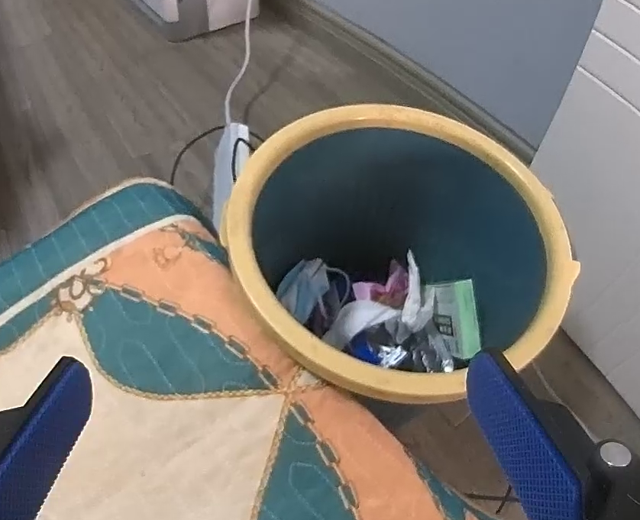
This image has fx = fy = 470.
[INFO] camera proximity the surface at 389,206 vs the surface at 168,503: The surface at 168,503
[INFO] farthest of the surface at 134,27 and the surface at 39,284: The surface at 134,27
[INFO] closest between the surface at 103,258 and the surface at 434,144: The surface at 103,258
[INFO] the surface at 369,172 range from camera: 44 centimeters
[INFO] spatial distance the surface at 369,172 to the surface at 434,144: 7 centimeters
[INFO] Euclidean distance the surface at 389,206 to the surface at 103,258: 28 centimeters
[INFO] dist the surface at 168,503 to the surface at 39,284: 18 centimeters
